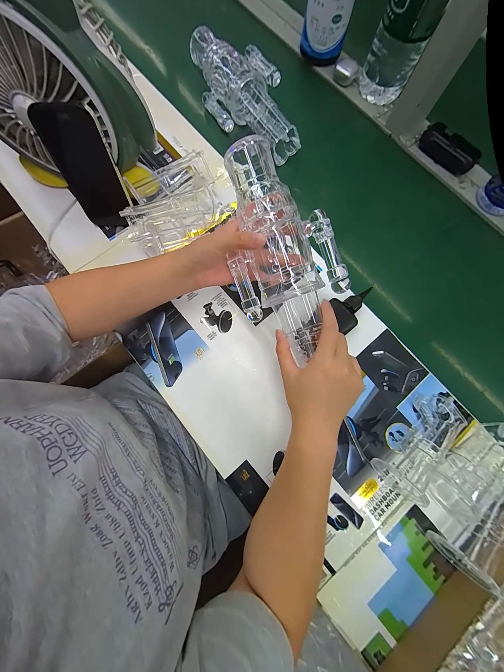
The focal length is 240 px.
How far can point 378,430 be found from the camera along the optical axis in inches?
14.05

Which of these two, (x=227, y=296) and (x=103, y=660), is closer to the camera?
(x=103, y=660)

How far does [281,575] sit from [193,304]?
35.7cm

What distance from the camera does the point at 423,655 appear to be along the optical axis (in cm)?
27.6

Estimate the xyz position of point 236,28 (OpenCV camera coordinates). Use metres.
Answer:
(-0.041, -0.801, 0.627)

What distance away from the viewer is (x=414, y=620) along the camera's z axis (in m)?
0.310

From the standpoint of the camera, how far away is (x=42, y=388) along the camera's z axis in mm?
270

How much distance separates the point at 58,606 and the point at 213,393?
22.7cm

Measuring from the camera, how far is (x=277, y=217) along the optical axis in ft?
0.846

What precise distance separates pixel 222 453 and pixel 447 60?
0.680m

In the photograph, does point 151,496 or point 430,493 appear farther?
point 430,493

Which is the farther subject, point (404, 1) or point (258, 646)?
point (404, 1)

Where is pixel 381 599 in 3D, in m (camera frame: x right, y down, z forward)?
(0.168, 0.343, 0.312)

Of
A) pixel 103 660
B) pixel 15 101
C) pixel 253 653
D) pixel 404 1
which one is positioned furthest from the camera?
pixel 404 1

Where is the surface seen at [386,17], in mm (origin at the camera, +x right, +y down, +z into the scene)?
(220, -519, 392)

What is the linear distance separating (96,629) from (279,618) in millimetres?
183

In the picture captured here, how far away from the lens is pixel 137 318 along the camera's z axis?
0.375 meters

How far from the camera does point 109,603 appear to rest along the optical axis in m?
0.180

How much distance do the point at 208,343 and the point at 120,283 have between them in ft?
0.473

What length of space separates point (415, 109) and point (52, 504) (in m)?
0.751

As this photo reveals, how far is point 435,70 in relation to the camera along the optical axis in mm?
378

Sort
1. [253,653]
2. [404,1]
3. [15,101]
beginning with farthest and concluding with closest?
[404,1] > [15,101] > [253,653]

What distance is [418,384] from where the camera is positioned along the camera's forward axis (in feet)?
1.220
